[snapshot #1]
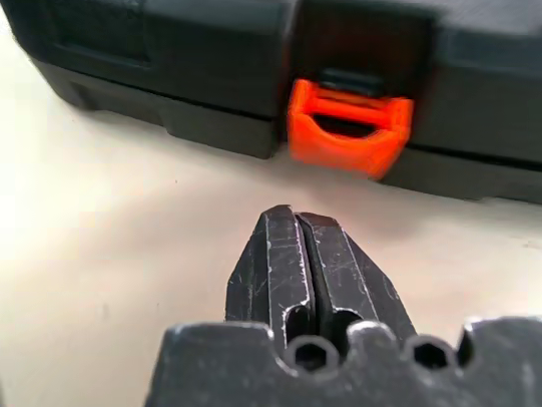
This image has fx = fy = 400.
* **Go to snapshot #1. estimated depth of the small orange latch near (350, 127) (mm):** 112
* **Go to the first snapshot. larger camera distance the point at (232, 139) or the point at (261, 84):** point at (232, 139)
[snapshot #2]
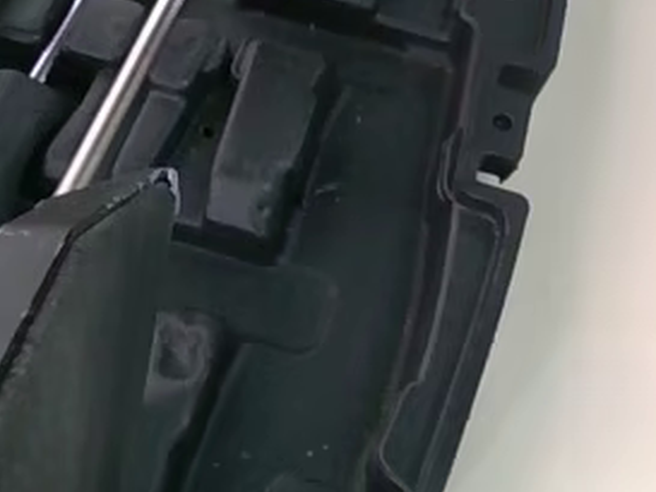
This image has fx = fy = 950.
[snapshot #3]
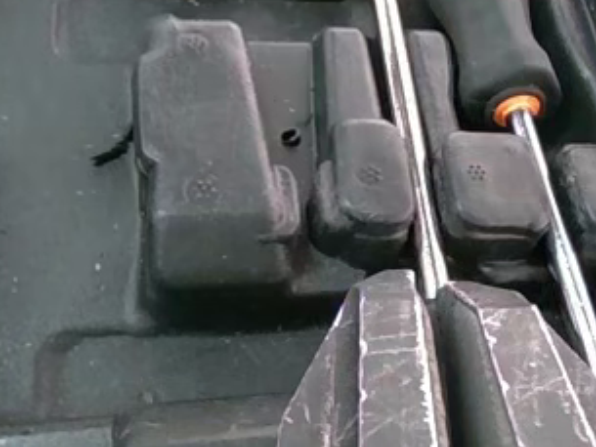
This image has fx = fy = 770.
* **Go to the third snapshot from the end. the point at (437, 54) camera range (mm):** 94
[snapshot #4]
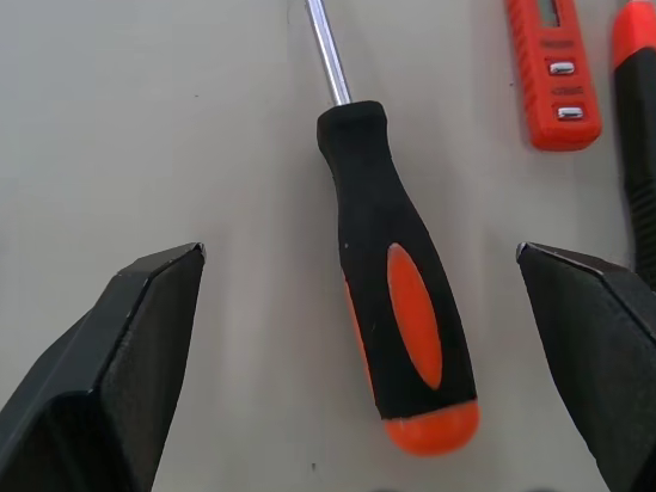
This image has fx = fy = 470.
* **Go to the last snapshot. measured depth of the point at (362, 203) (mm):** 115
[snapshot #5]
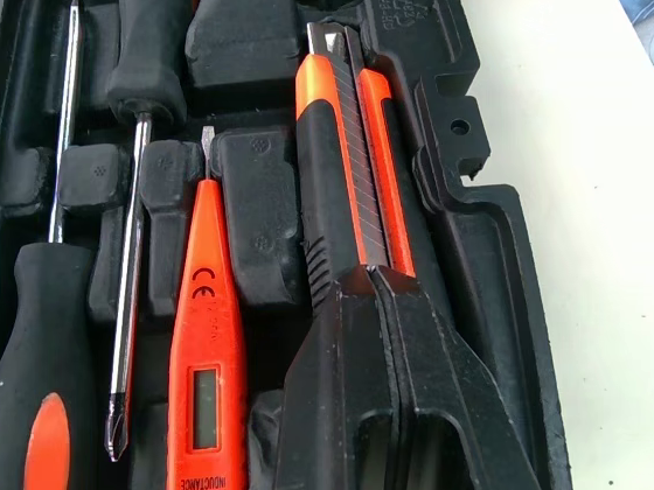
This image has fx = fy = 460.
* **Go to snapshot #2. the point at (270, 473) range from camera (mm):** 202
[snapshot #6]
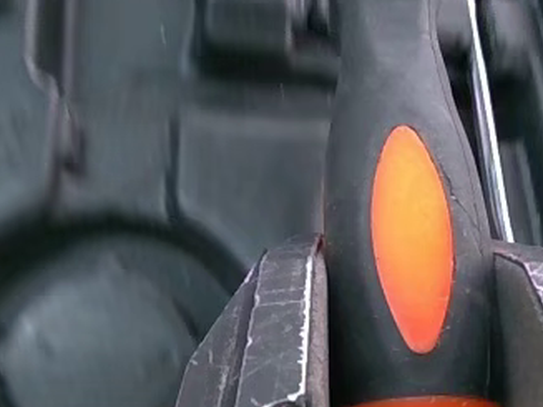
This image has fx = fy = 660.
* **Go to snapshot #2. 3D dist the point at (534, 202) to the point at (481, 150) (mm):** 37
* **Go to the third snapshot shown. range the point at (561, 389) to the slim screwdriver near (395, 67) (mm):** 84
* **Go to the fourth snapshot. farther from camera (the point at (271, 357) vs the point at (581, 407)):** point at (271, 357)
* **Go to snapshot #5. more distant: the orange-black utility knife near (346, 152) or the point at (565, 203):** point at (565, 203)
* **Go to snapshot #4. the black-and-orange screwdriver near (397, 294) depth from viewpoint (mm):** 107
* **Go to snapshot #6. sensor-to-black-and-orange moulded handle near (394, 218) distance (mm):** 85
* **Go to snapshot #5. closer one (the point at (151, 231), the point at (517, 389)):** point at (517, 389)
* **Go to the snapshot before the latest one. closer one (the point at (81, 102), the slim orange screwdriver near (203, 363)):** slim orange screwdriver near (203, 363)
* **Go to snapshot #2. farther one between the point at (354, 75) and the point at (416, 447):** point at (354, 75)
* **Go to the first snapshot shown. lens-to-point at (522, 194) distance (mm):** 130
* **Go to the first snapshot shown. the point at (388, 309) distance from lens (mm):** 62
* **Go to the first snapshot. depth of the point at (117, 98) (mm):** 140
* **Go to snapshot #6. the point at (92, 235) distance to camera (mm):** 126
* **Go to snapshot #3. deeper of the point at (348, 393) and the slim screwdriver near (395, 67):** slim screwdriver near (395, 67)
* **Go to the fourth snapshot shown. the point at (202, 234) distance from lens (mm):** 127
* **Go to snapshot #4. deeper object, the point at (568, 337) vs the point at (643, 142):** point at (643, 142)
